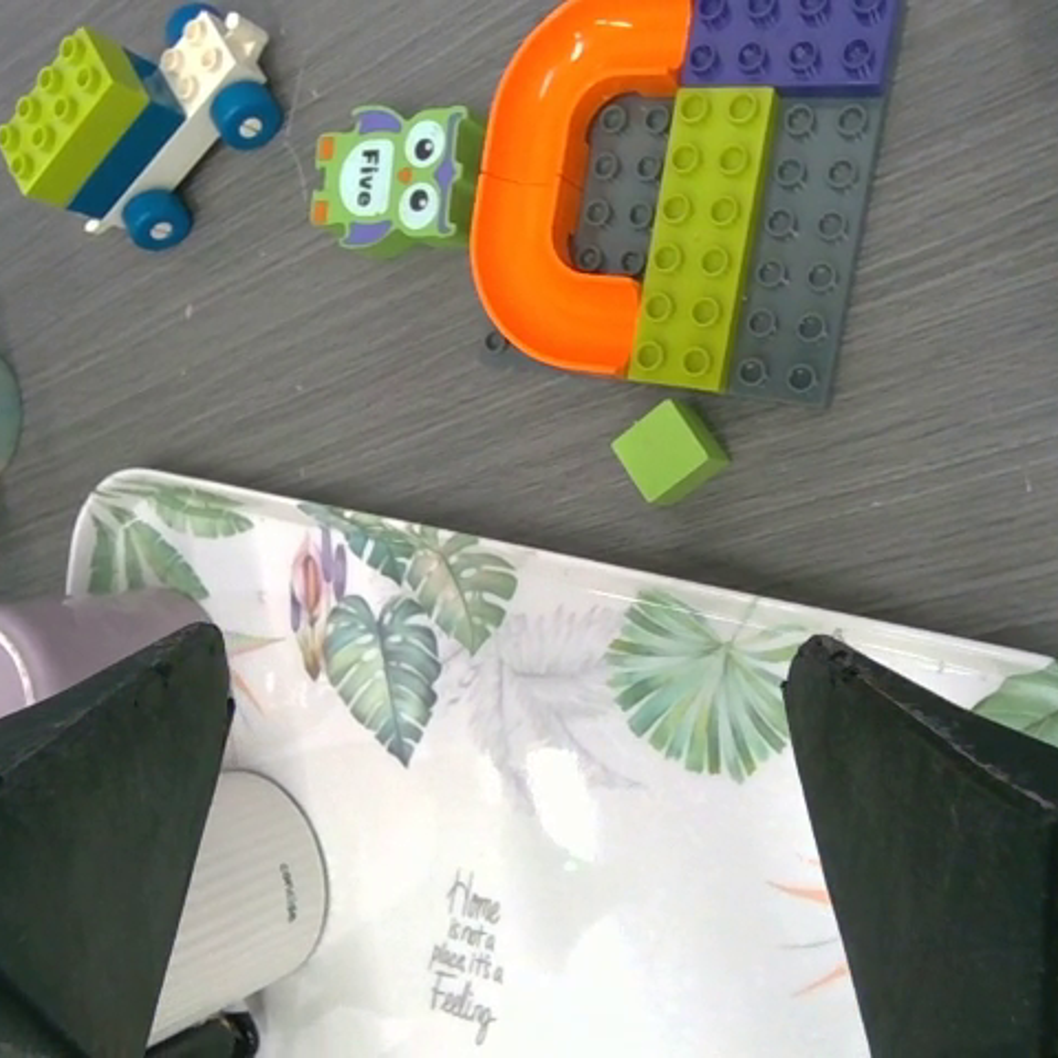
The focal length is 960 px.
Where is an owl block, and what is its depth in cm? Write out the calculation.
Position in the image: (395, 197)
Opposite edges: (397, 113), (397, 252)
Span in pixels = 252 − 113 = 139 px
Actual span ≈ 5.1 cm
Distance from the camera = focal length × actual span / span in pixels = 960 × 5.1 / 139 = 35.2 cm
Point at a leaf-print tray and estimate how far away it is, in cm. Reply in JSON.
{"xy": [512, 726], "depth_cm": 35.3}
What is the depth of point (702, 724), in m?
0.321
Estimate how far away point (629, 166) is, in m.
0.327
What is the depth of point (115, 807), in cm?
10.8
